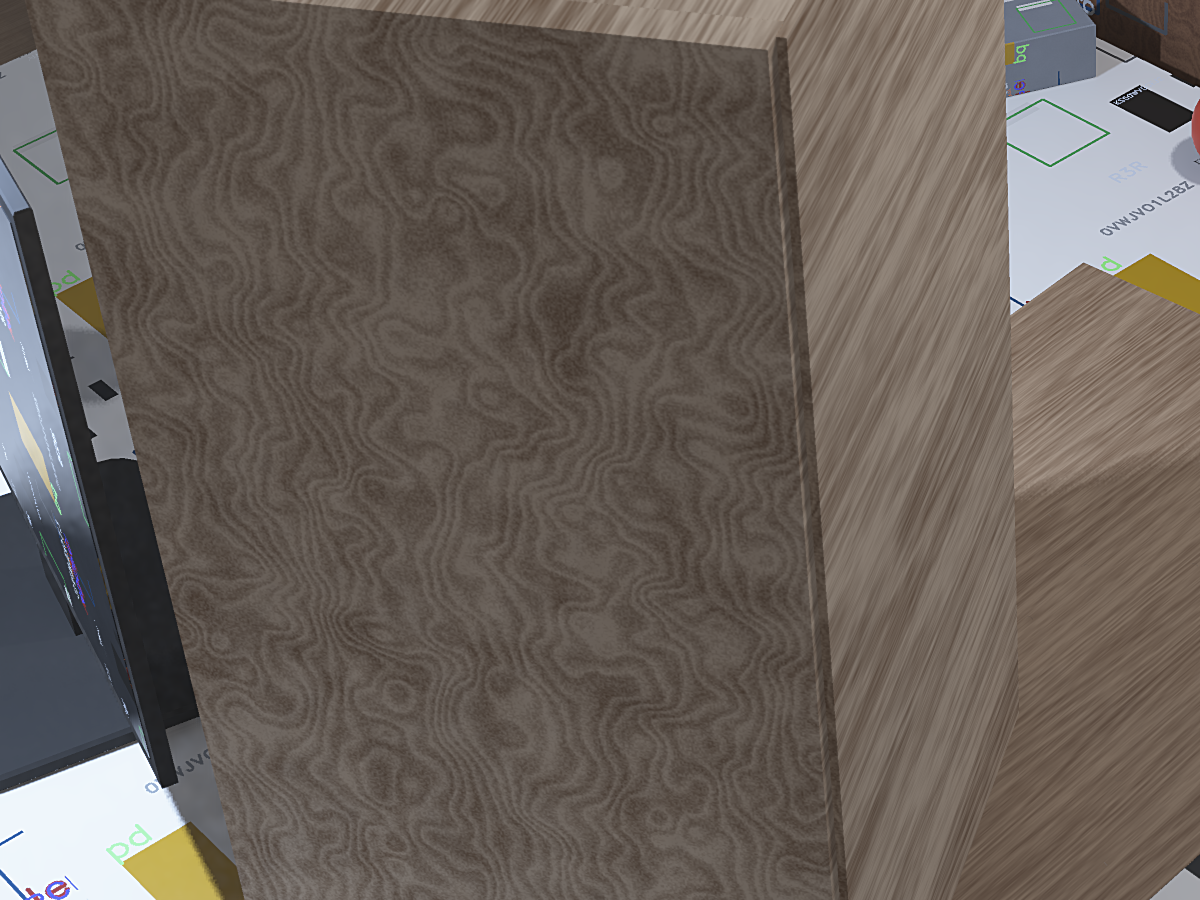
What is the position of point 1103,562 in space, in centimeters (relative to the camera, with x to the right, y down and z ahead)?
(25.7, 5.7, 158.5)

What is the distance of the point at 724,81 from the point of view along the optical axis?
0.987 metres

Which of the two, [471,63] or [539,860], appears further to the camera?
[539,860]

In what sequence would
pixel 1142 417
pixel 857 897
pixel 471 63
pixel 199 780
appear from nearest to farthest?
pixel 471 63 → pixel 857 897 → pixel 199 780 → pixel 1142 417

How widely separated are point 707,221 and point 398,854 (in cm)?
37.6

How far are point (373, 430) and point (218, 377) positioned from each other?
0.204ft

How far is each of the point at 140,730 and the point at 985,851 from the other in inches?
15.40

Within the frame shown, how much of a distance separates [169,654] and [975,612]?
44.1 cm

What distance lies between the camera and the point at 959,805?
1.400 meters

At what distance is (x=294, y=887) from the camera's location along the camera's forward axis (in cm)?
132.4

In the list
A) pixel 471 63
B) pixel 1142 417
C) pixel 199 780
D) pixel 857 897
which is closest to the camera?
pixel 471 63

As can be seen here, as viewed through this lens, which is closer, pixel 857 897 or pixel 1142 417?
pixel 857 897

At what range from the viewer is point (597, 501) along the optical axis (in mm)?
1121

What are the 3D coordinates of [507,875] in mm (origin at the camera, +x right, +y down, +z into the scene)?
(-38, 174, 1270)

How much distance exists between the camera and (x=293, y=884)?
4.340 feet

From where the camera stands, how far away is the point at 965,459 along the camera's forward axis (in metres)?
1.312

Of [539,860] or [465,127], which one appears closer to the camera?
[465,127]

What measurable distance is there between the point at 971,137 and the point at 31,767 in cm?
59.0

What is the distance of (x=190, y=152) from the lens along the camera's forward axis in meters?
1.084

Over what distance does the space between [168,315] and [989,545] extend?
0.423m

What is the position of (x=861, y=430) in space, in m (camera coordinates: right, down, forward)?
(0.096, -0.007, 1.138)

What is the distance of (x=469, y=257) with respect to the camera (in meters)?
1.069

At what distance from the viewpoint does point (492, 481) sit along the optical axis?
113.3 cm
